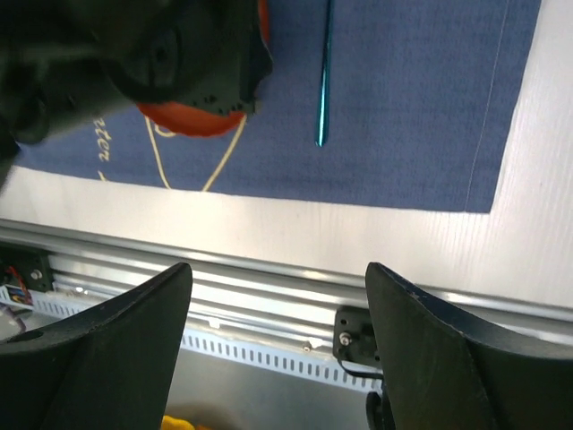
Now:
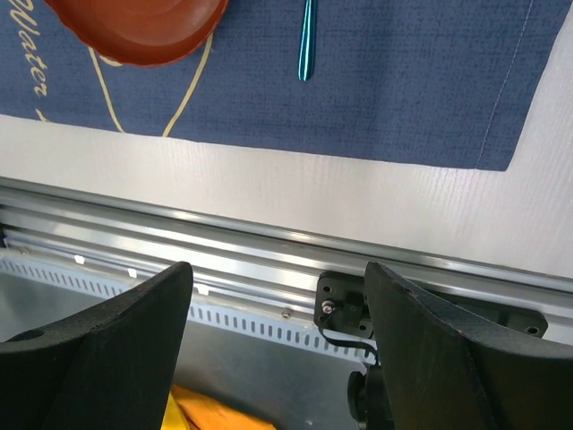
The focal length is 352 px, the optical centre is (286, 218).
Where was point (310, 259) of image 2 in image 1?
[328, 295]
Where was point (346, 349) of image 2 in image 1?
[363, 381]
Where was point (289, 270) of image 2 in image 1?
[309, 305]
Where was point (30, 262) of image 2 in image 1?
[73, 303]
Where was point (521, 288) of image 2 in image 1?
[518, 316]
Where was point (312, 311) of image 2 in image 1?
[330, 344]
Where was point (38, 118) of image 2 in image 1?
[99, 178]
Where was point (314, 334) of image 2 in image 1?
[333, 367]
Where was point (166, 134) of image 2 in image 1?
[206, 189]
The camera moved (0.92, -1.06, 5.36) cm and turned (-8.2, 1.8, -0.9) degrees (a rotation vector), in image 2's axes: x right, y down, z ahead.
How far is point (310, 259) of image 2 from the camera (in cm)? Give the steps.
Match in image 1: (328, 295)
Lens distortion: small
Without the rotation = (328, 295) rotated by (8.2, -1.8, 0.9) degrees = (315, 244)
Parallax in y = 244 - 259 = -15 px
Pixels from centre = 244 - 218 = 26 px
Depth = (focal length * move down - pixels from centre * move ahead) / parallax = (352 * (-1.06) - 26 * 5.36) / (-15) = (-373.12 - 139.36) / (-15) = -512.48 / (-15) = 34.2 cm
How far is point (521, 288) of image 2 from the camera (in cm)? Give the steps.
Match in image 1: (518, 316)
Lens distortion: small
Without the rotation = (518, 316) rotated by (8.2, -1.8, 0.9) degrees = (495, 265)
Parallax in x = 495 - 521 = -26 px
Pixels from centre = 495 - 286 = 209 px
Depth = (focal length * move right - pixels from centre * move ahead) / parallax = (352 * 0.92 - 209 * 5.36) / (-26) = (323.84 - 1120.24) / (-26) = -796.4 / (-26) = 30.6 cm
